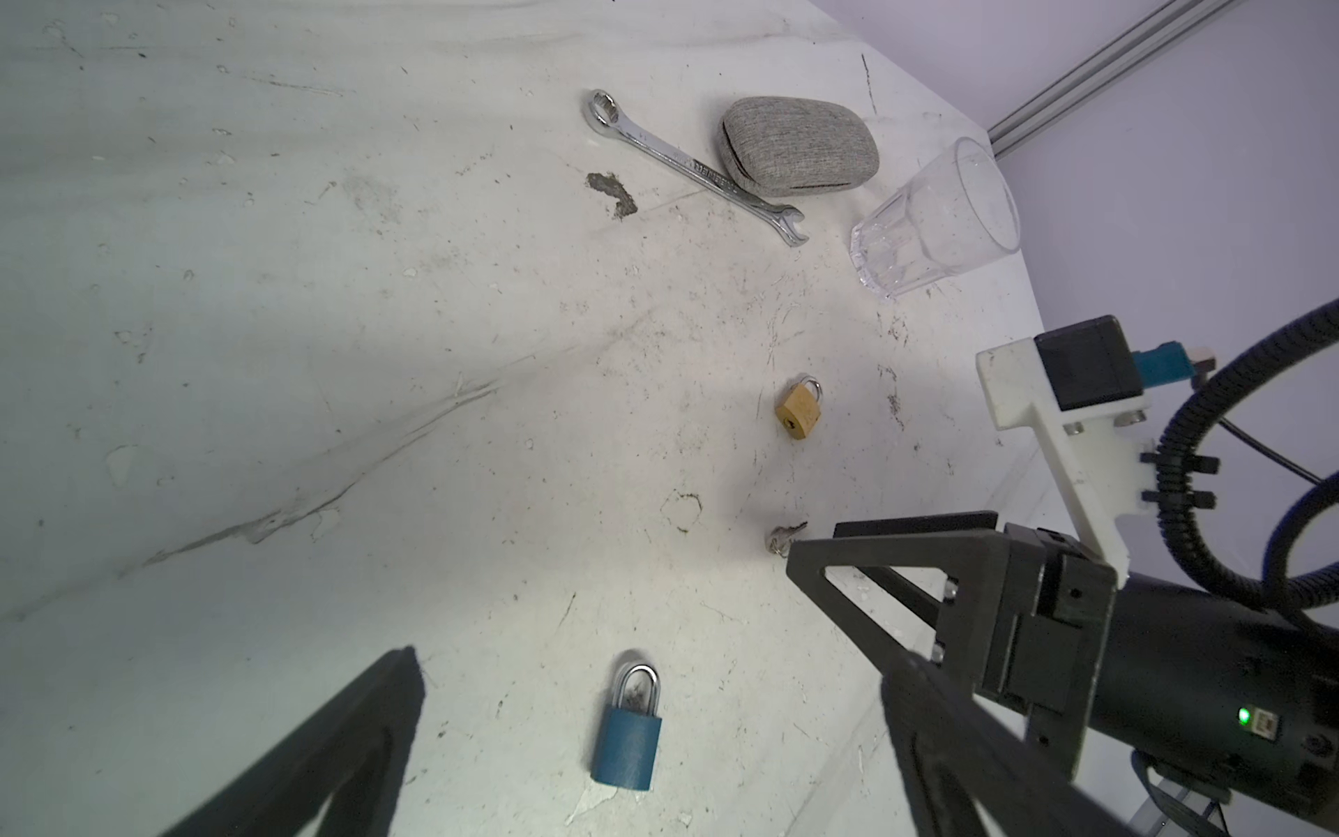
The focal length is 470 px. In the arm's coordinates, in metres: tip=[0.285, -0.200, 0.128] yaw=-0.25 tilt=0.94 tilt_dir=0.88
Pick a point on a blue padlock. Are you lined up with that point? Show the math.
Blue padlock: pixel (630, 730)
Going straight down, the gripper lands at: (506, 644)
Offset right in the picture ~ 0.049 m
Offset up in the picture ~ -0.031 m
Picture right, in the arm's axes = (cos(yaw), sin(yaw)) = (cos(-0.25), sin(-0.25)) = (0.969, -0.247)
Picture up, in the arm's axes = (-sin(yaw), cos(yaw)) = (0.247, 0.969)
Move = offset right * picture right + offset up * picture up = 0.049 * (0.969, -0.247) + (-0.031) * (0.247, 0.969) = (0.040, -0.042) m
New position = tip + move = (0.285, -0.200) + (0.040, -0.042) = (0.325, -0.242) m
Length of the move = sqrt(0.040**2 + (-0.042)**2) = 0.058 m
Lined up (within 0.02 m)? 0.058 >= 0.02, so no
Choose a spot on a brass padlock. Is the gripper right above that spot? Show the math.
Brass padlock: pixel (797, 411)
Going straight down, the gripper lands at: (506, 644)
Offset right in the picture ~ 0.157 m
Offset up in the picture ~ 0.116 m
Picture right, in the arm's axes = (cos(yaw), sin(yaw)) = (cos(-0.25), sin(-0.25)) = (0.969, -0.247)
Picture up, in the arm's axes = (-sin(yaw), cos(yaw)) = (0.247, 0.969)
Move = offset right * picture right + offset up * picture up = 0.157 * (0.969, -0.247) + 0.116 * (0.247, 0.969) = (0.181, 0.074) m
New position = tip + move = (0.285, -0.200) + (0.181, 0.074) = (0.466, -0.126) m
Length of the move = sqrt(0.181**2 + 0.074**2) = 0.196 m
Lined up (within 0.02 m)? 0.196 >= 0.02, so no
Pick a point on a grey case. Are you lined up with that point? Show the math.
Grey case: pixel (797, 146)
Going straight down, the gripper lands at: (506, 644)
Offset right in the picture ~ 0.148 m
Offset up in the picture ~ 0.278 m
Picture right, in the arm's axes = (cos(yaw), sin(yaw)) = (cos(-0.25), sin(-0.25)) = (0.969, -0.247)
Picture up, in the arm's axes = (-sin(yaw), cos(yaw)) = (0.247, 0.969)
Move = offset right * picture right + offset up * picture up = 0.148 * (0.969, -0.247) + 0.278 * (0.247, 0.969) = (0.212, 0.233) m
New position = tip + move = (0.285, -0.200) + (0.212, 0.233) = (0.497, 0.033) m
Length of the move = sqrt(0.212**2 + 0.233**2) = 0.315 m
Lined up (within 0.02 m)? 0.315 >= 0.02, so no
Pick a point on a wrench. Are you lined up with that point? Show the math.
Wrench: pixel (607, 117)
Going straight down, the gripper lands at: (506, 644)
Offset right in the picture ~ 0.025 m
Offset up in the picture ~ 0.261 m
Picture right, in the arm's axes = (cos(yaw), sin(yaw)) = (cos(-0.25), sin(-0.25)) = (0.969, -0.247)
Picture up, in the arm's axes = (-sin(yaw), cos(yaw)) = (0.247, 0.969)
Move = offset right * picture right + offset up * picture up = 0.025 * (0.969, -0.247) + 0.261 * (0.247, 0.969) = (0.089, 0.247) m
New position = tip + move = (0.285, -0.200) + (0.089, 0.247) = (0.374, 0.047) m
Length of the move = sqrt(0.089**2 + 0.247**2) = 0.263 m
Lined up (within 0.02 m)? 0.263 >= 0.02, so no
